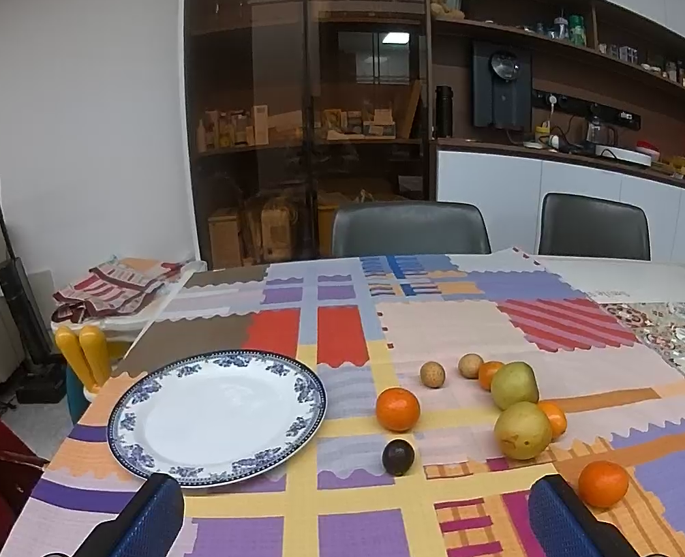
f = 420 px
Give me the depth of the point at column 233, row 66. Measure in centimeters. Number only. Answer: 135
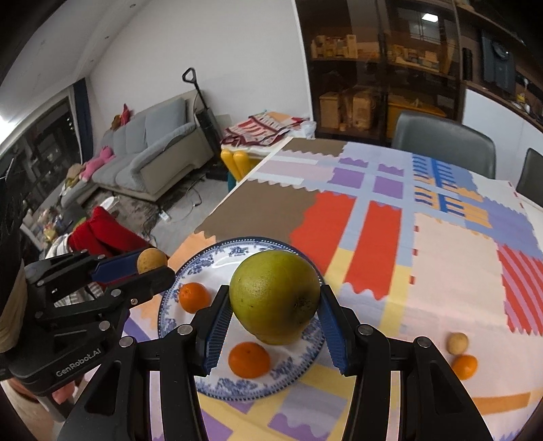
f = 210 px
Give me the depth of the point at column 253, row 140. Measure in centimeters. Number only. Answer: 118
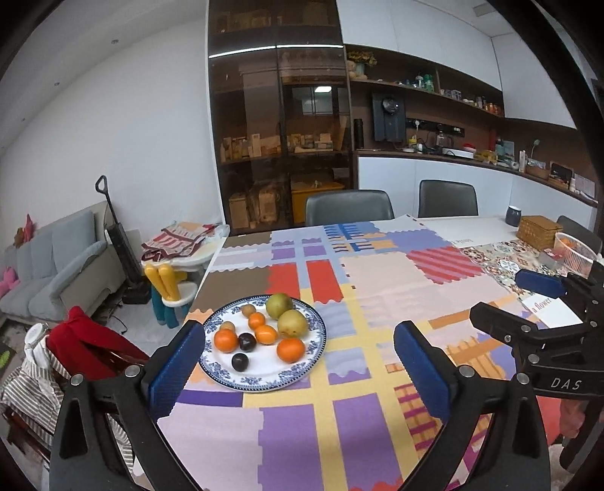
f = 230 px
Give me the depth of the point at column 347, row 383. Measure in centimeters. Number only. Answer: 28
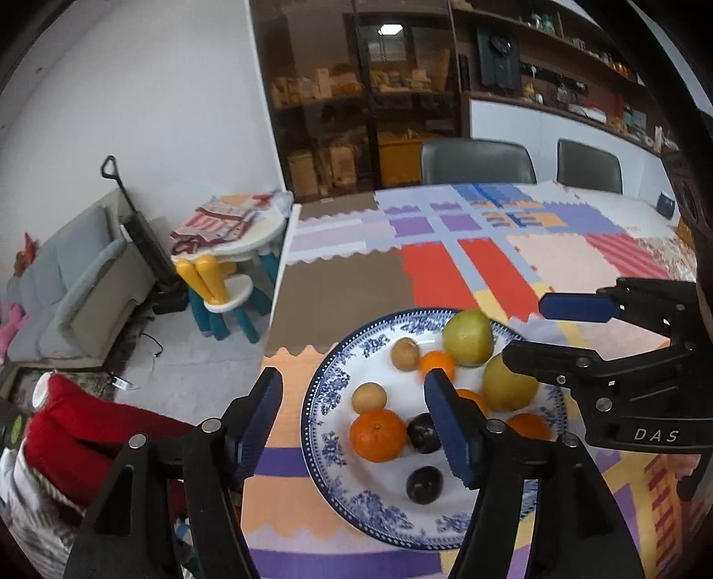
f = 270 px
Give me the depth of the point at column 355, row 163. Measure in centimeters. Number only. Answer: 119
